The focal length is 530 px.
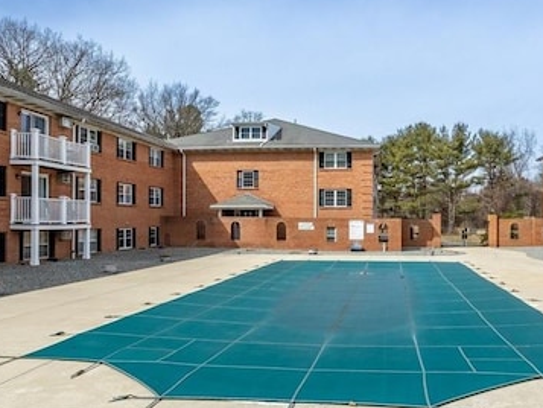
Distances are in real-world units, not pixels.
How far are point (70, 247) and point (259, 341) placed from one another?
1870 centimetres

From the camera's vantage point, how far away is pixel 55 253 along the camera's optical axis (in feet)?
77.1

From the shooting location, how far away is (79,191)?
25.9 m

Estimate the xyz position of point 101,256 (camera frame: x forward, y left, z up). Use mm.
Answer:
(25728, 8007, -2527)

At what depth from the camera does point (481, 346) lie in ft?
24.6

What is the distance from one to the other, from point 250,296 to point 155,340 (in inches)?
193

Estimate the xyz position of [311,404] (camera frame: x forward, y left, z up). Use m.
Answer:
(5.25, -0.41, -2.04)

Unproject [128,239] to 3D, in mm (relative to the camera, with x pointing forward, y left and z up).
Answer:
(30749, 8047, -2076)

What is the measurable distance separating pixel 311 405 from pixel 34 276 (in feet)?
46.8

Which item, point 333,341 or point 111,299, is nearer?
point 333,341

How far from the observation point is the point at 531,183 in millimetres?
54831

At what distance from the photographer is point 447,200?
50.2 meters

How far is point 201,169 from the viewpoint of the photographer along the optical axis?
117 feet

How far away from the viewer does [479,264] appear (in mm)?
21369

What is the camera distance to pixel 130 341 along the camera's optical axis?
820cm

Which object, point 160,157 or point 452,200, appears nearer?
point 160,157

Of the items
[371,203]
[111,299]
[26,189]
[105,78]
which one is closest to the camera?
[111,299]

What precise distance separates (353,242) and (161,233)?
40.2 ft

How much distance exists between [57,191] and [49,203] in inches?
87.0

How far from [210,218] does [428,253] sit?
1353 centimetres

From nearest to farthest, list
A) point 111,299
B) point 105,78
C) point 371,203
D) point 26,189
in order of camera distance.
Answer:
point 111,299 → point 26,189 → point 371,203 → point 105,78

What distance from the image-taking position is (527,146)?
193ft

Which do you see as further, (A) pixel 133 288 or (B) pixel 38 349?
(A) pixel 133 288
